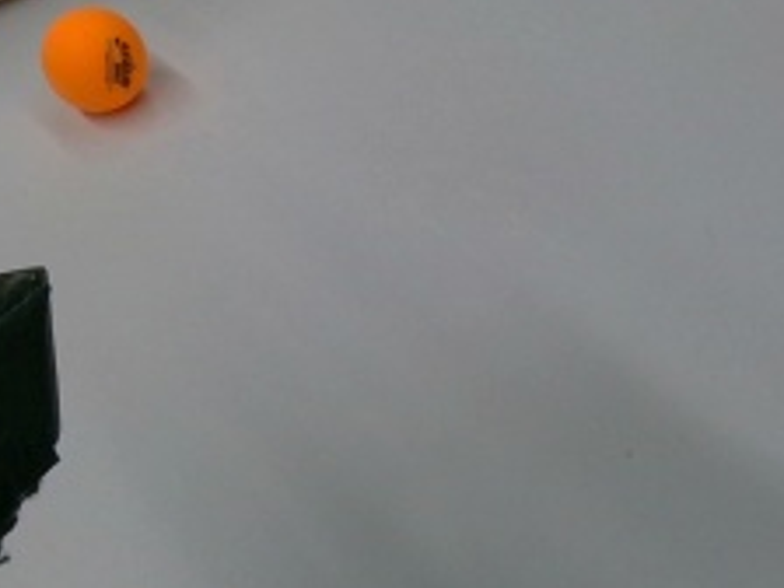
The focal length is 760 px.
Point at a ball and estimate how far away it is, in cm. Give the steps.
Position in the image: (96, 57)
Opposite edges: (43, 61), (148, 61)
Size in the image = 148 − 43 = 105 px
Actual size ≈ 3.9 cm
Distance = focal length × actual size / size in the image = 760 × 3.9 / 105 = 28.2 cm
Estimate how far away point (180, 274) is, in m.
0.253
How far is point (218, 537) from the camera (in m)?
0.195
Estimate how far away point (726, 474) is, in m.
0.199
